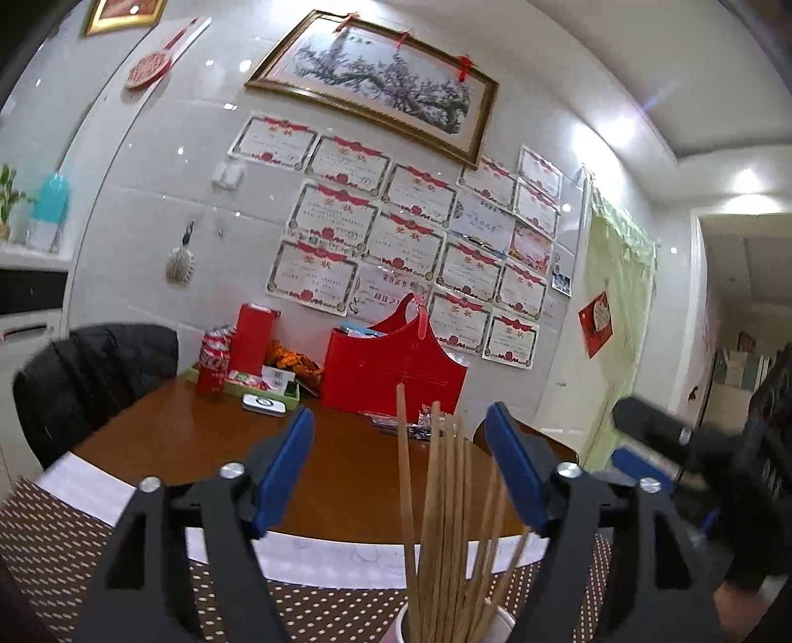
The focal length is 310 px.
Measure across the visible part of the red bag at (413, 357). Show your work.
True span ≈ 39.4 cm
Edges: (329, 344), (462, 365)
Span in pixels = sqrt((462 - 329)^2 + (365 - 344)^2) = 135 px
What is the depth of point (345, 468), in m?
0.487
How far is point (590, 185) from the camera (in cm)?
129.4
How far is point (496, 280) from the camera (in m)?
1.143
